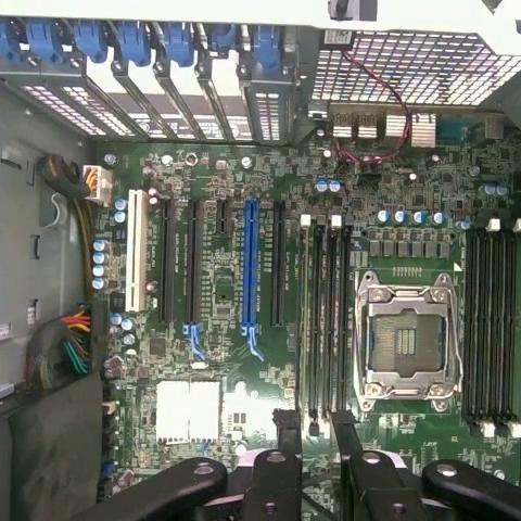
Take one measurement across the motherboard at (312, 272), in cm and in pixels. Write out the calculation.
Real span ≈ 24.9 cm
Edges: (309, 140), (317, 473)
Span in pixels = √((317 - 309)² + (473 - 140)²) = 333 px
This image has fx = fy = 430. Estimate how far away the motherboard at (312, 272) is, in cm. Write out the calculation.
Depth = focal length × real span / span in pixels = 430 × 24.9 / 333 = 32.2 cm
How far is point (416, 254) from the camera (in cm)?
31.7
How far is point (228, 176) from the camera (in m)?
0.319
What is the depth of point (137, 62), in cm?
20.3
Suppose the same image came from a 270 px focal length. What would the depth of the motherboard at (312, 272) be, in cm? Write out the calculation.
Depth = focal length × real span / span in pixels = 270 × 24.9 / 333 = 20.2 cm
